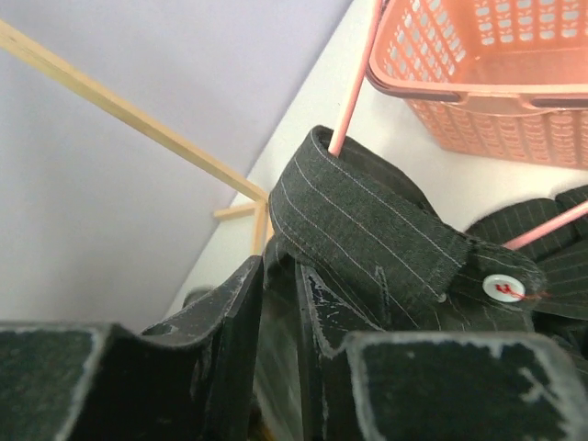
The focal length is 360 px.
Operator: How far does the arm still need to advance before the fingertips are even with the beam at pixel (15, 41) (cm)?
Robot: 25.1
Operator: How much lateral travel brings the tool tip in line with the beam at pixel (15, 41) (cm)?
Robot: left 25.9
